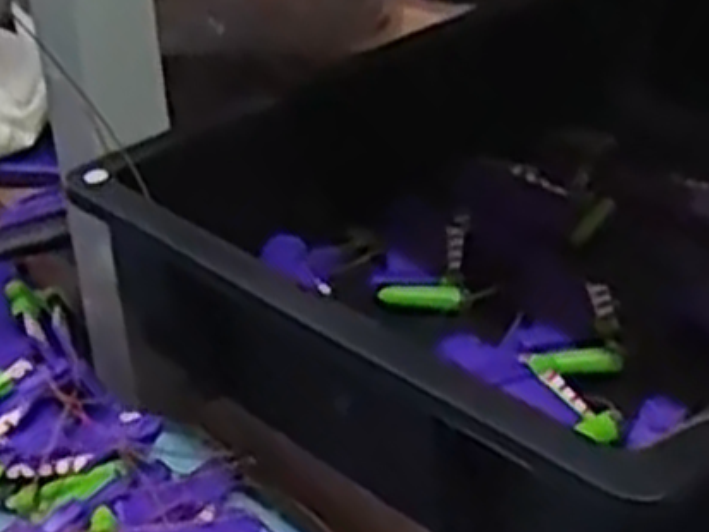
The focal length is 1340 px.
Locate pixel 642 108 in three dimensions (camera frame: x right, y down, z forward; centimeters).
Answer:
(16.4, -8.9, 77.8)

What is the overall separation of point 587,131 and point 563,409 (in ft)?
0.84

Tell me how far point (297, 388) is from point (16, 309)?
0.871 feet

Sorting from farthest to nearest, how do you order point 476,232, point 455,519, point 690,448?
point 476,232, point 455,519, point 690,448

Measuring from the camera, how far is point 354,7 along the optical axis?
2.512ft

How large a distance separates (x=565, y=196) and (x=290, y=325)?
0.27 meters

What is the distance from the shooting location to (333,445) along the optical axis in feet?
1.73

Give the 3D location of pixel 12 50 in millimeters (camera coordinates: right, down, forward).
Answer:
(-206, -130, 807)

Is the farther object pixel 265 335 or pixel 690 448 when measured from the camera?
pixel 265 335

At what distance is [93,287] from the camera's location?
2.214ft

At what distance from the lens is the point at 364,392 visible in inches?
19.33

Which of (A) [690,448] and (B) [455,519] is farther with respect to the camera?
(B) [455,519]

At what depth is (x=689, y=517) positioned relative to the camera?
0.42 m

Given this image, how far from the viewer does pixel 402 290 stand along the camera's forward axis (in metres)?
0.63

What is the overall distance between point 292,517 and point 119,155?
180 mm

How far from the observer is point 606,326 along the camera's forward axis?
0.59 m

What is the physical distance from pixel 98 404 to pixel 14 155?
22.4 cm

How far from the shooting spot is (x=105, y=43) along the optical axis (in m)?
0.58

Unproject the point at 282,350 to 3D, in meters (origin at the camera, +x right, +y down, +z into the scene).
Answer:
(-0.027, 0.032, 0.502)

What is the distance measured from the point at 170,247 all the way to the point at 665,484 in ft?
0.70

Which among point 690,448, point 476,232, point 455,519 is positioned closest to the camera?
point 690,448

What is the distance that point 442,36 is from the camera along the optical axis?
0.70 m
